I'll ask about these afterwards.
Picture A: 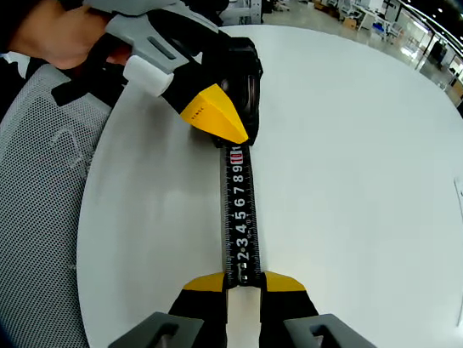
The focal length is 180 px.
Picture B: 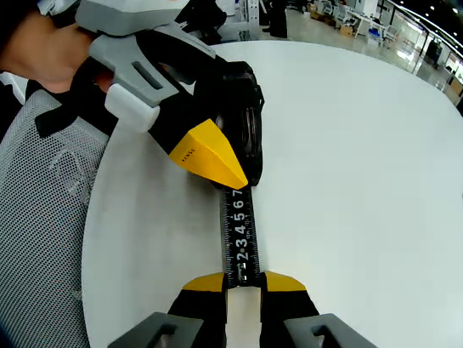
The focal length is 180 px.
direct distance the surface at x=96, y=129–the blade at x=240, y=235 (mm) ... 278
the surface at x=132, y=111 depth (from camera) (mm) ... 81
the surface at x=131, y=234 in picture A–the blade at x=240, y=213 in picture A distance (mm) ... 106
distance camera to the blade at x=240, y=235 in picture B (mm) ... 116
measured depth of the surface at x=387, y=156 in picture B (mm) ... 149
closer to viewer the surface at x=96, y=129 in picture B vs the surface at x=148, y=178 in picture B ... surface at x=148, y=178 in picture B
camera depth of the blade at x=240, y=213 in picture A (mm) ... 121
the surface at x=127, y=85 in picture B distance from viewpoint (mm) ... 75
